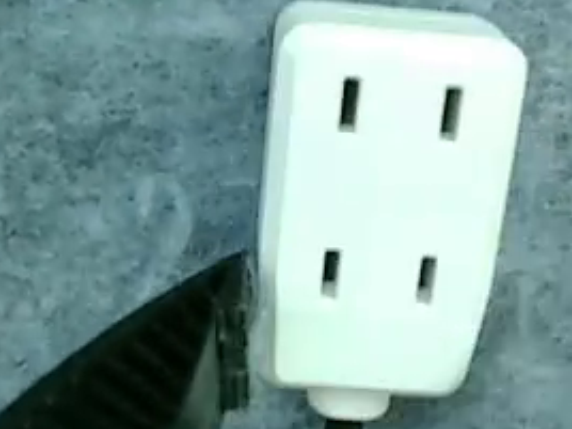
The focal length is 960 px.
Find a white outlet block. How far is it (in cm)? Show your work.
Pixel: (391, 225)
Edge pixels: (363, 422), (404, 10)
Apparent size = √((404 − 363)² + (422 − 10)²) = 414 px
Actual size ≈ 5.2 cm
Distance from the camera = focal length × actual size / apparent size = 960 × 5.2 / 414 = 12.1 cm
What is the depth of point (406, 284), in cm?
11.6
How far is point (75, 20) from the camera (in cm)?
12.7
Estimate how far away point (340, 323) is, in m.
0.117
